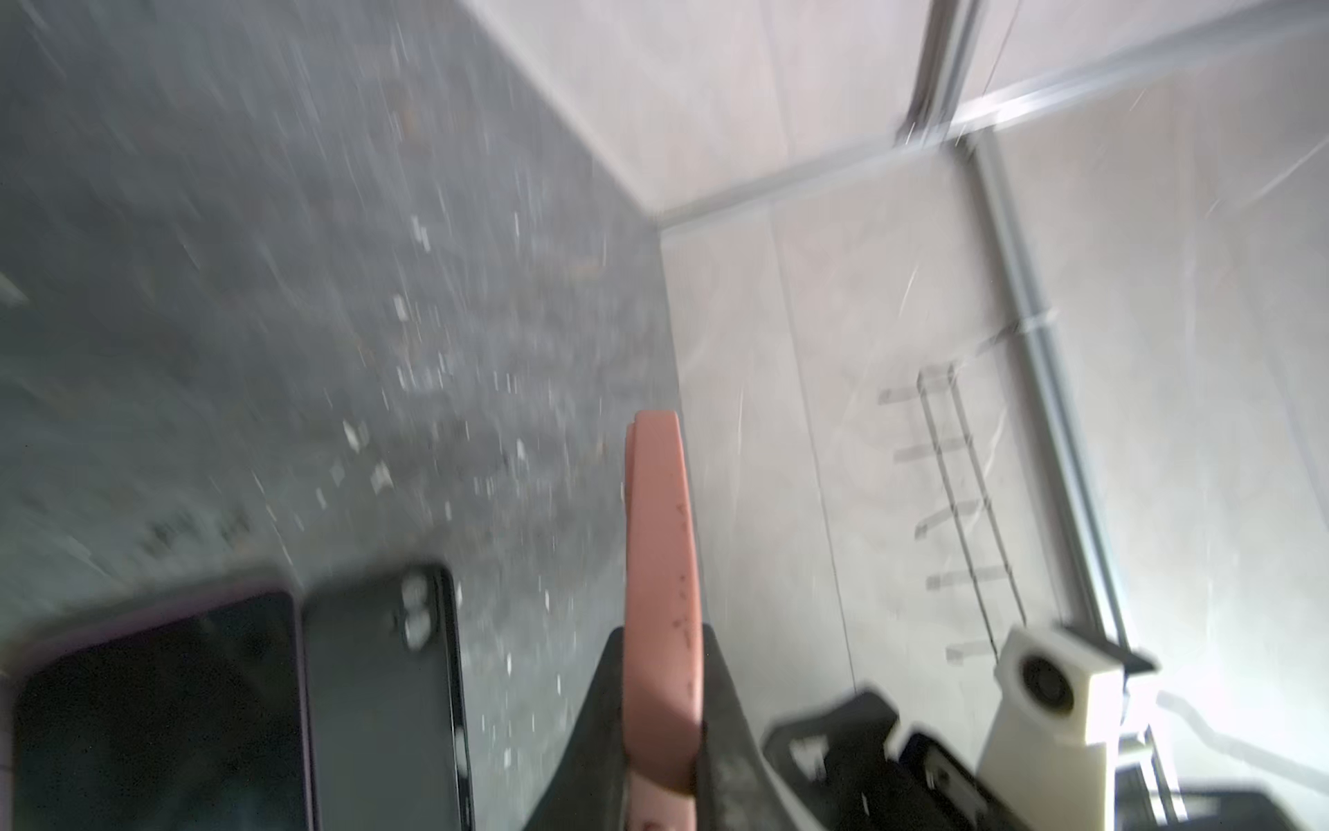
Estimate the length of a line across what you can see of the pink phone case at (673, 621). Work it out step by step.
Physical size ≈ 1.2 cm
Edges: (625, 621), (700, 621)
Size in pixels = 700 - 625 = 75 px
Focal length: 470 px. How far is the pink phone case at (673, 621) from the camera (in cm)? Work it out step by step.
Depth = focal length · physical size / size in pixels = 470 · 1.2 / 75 = 7.5 cm
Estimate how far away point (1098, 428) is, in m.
0.571
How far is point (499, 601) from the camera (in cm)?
29.7
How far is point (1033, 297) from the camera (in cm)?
59.1
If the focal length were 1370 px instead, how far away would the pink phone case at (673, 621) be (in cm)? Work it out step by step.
Depth = focal length · physical size / size in pixels = 1370 · 1.2 / 75 = 21.9 cm
